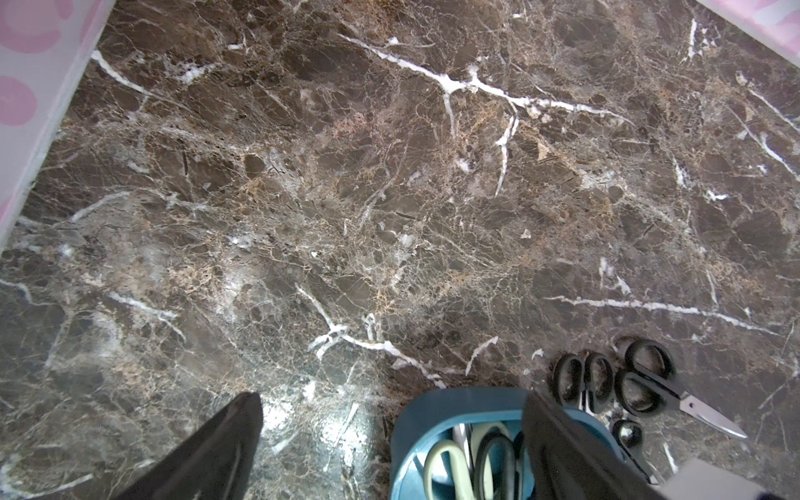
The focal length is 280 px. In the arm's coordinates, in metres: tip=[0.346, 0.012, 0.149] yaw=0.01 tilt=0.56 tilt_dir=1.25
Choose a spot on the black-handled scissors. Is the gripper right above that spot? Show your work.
Black-handled scissors: at (590, 393)
Where the gripper would land: (358, 326)
Error right in the picture ≈ 0.210 m
Error up in the picture ≈ -0.063 m
Picture right, in the arm's axes = (cos(yaw), sin(yaw)) = (cos(0.01), sin(0.01)) = (1.000, 0.010)
Picture up, in the arm's axes = (-sin(yaw), cos(yaw)) = (-0.010, 1.000)
Move = error right × picture right + error up × picture up = 0.210 × (1.000, 0.010) + (-0.063) × (-0.010, 1.000) = (0.211, -0.061) m
Target = tip + move = (0.346, 0.012) + (0.211, -0.061) = (0.557, -0.049) m
Distance to move = √(0.211² + (-0.061)²) = 0.220 m
Lined up (within 0.02 m)? 0.220 ≥ 0.02, so no
